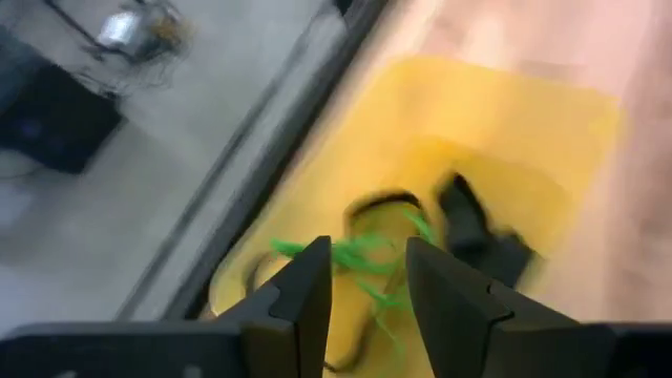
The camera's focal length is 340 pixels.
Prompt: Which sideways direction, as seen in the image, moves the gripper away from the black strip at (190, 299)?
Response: right

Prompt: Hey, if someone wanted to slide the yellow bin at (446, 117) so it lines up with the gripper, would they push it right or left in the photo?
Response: left

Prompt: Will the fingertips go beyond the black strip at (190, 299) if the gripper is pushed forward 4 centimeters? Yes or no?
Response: no

